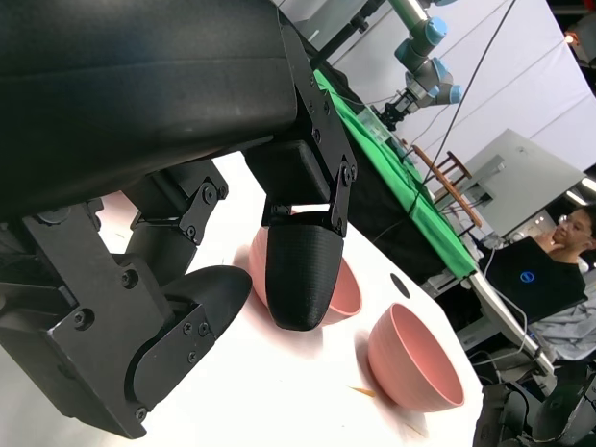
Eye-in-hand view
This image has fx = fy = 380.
**Question:** Quick one: the person near (558,271) nearer the lens than point (188,48)?
**Answer:** No

**Question:** Is the camera closer to point (477,225) than to point (589,340)?
**Answer:** Yes

**Question:** Find the depth of point (421,67). Round it.
**Answer:** About 5 feet

